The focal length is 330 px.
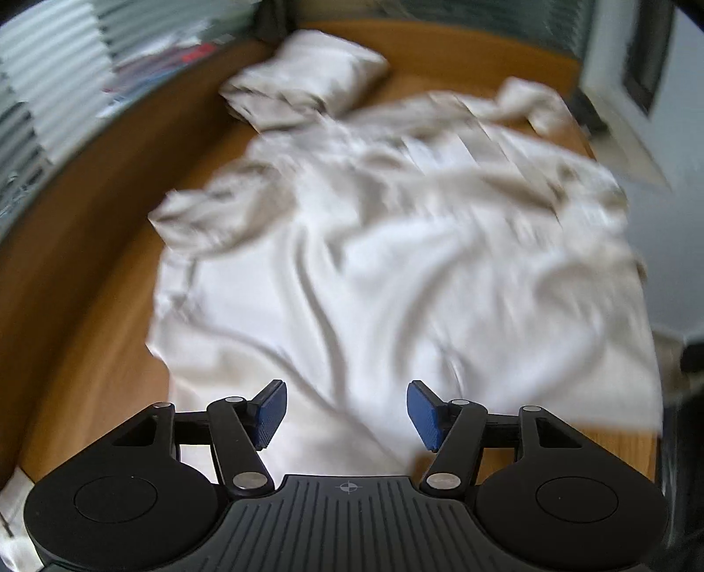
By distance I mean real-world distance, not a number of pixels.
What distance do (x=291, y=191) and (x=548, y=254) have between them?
25.2cm

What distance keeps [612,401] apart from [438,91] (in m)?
0.51

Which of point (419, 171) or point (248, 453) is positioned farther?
point (419, 171)

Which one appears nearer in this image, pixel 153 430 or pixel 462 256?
pixel 153 430

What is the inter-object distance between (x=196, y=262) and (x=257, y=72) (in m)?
0.32

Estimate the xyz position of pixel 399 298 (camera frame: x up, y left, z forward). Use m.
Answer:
(0.006, -0.036, 0.250)

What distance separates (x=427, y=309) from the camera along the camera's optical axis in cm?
24.3

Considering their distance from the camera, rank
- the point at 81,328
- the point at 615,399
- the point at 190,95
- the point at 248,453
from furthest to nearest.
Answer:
the point at 190,95, the point at 81,328, the point at 615,399, the point at 248,453

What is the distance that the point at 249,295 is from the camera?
255 millimetres

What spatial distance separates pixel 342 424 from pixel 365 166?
0.24 m

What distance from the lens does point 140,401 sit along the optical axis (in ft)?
0.72

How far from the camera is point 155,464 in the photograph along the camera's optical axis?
0.06 m

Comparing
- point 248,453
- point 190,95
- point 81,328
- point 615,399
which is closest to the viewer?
point 248,453

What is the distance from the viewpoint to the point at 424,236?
0.28 meters

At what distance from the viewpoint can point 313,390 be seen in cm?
21.6

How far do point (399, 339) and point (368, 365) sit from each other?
0.03 metres

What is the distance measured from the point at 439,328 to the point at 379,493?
7.42 inches

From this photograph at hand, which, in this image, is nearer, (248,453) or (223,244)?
(248,453)

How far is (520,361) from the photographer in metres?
0.22

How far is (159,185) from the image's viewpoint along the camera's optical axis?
13.17 inches

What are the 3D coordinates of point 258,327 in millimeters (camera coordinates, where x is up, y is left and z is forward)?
(-16, 70, 241)

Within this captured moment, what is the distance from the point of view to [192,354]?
0.737 ft

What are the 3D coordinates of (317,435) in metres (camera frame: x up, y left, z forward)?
(-0.083, 0.022, 0.201)
